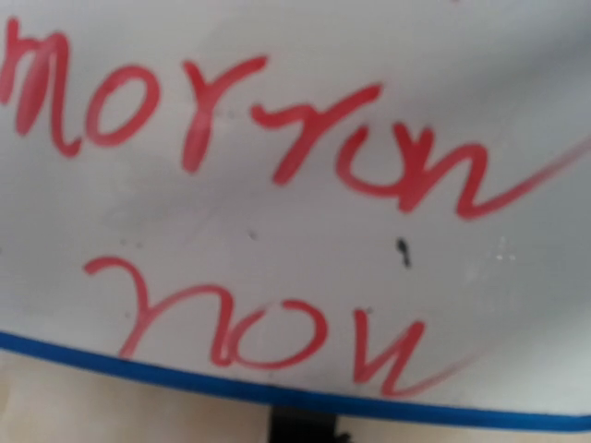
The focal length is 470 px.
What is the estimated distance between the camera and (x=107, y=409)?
0.117 metres

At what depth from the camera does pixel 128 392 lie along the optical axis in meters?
0.118

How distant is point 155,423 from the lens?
116 mm

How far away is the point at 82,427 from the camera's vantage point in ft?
0.376

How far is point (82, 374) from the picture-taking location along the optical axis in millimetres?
120

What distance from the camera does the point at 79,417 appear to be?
11.6 cm

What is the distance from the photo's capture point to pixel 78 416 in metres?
0.116

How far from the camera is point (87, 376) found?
0.120 metres

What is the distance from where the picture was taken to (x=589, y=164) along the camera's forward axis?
0.278 ft
